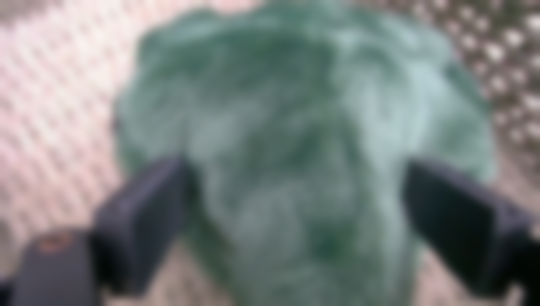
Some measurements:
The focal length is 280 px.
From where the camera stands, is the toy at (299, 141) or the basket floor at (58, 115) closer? The toy.
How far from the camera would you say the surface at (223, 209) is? 8.5 cm.
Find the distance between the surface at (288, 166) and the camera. 7.9 cm.
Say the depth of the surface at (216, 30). 8.8 cm.
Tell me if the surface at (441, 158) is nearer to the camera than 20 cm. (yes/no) Yes.
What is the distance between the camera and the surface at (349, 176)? 7.5 cm.
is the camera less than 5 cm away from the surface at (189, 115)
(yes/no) No.
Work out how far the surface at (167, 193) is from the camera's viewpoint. 7.5 cm.
